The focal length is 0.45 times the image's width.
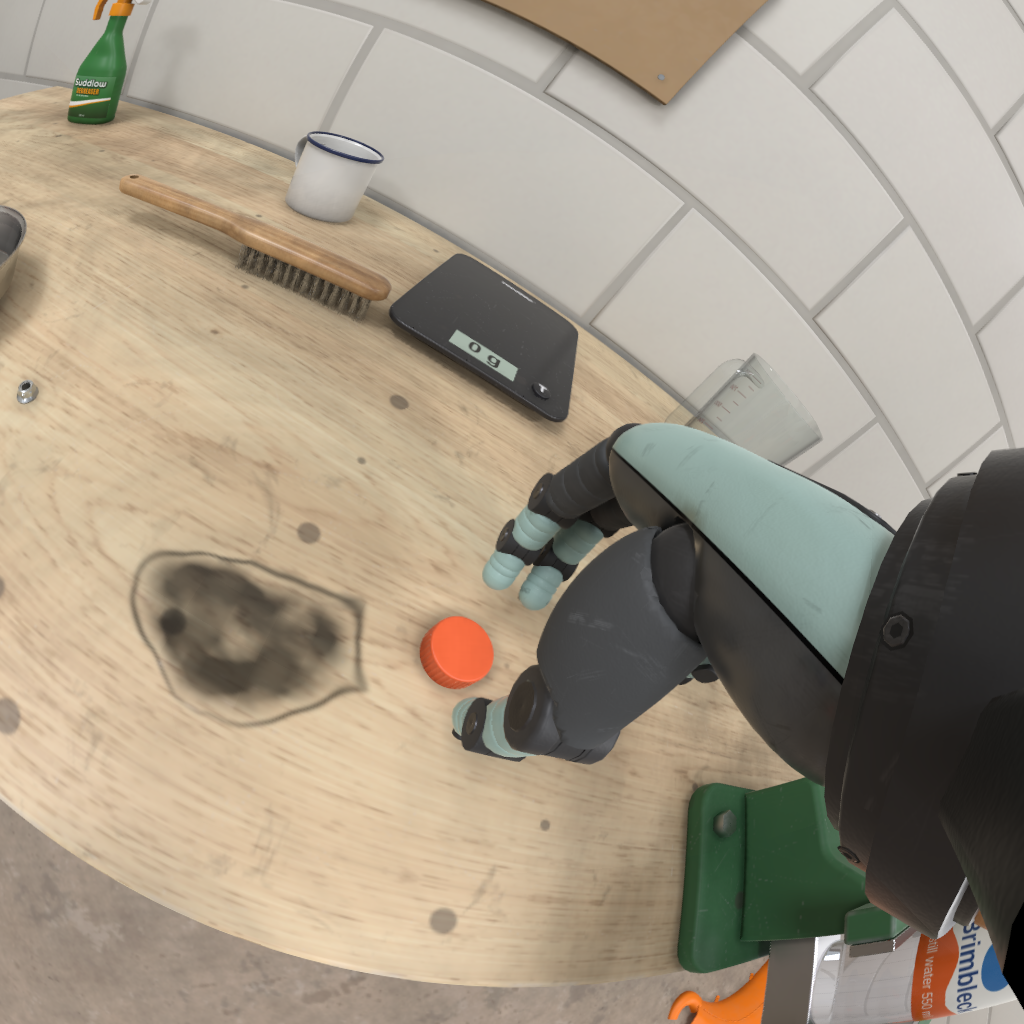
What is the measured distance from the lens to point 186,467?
18.3cm

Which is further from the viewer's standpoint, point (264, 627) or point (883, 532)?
point (264, 627)

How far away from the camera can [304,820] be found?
13.4 cm

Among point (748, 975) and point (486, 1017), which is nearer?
point (486, 1017)

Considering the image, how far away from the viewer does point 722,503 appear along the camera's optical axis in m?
0.069

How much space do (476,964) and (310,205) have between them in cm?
58.2

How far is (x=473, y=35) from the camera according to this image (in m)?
0.323

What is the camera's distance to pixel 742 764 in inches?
11.01

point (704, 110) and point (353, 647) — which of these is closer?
point (353, 647)

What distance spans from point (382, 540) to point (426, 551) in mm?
25

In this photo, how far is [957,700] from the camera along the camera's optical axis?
0.023m

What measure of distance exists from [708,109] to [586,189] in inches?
7.32

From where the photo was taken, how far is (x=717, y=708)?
0.299 m

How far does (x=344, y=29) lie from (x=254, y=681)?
0.694 metres

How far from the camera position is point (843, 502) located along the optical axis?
0.061m

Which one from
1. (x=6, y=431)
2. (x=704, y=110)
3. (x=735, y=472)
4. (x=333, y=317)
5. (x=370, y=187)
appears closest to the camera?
(x=735, y=472)

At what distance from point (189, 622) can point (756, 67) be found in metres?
0.698

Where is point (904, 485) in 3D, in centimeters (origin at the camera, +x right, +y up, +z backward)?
(72.4, 4.9, -62.9)

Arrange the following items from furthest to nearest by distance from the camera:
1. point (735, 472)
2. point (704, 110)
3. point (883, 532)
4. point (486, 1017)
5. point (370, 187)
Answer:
point (486, 1017) → point (370, 187) → point (704, 110) → point (735, 472) → point (883, 532)

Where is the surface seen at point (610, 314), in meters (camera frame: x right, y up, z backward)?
(0.130, 0.262, -0.560)

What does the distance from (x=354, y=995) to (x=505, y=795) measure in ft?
3.376

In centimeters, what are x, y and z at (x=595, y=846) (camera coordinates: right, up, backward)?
(4.3, -17.1, -18.8)

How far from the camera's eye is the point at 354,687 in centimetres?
17.8
